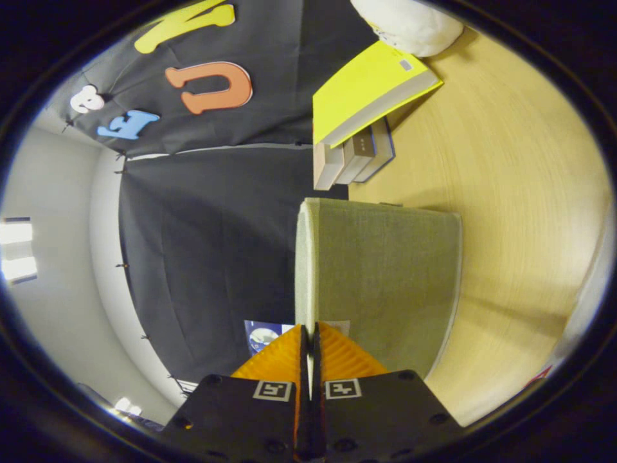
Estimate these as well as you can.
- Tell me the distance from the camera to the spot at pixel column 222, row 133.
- about 75.2cm
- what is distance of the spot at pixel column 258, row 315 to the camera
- about 91.7cm
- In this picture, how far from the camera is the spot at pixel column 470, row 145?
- about 15.9cm
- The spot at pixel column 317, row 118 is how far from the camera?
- about 36.1cm
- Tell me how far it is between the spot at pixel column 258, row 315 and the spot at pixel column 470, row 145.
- about 104.8cm
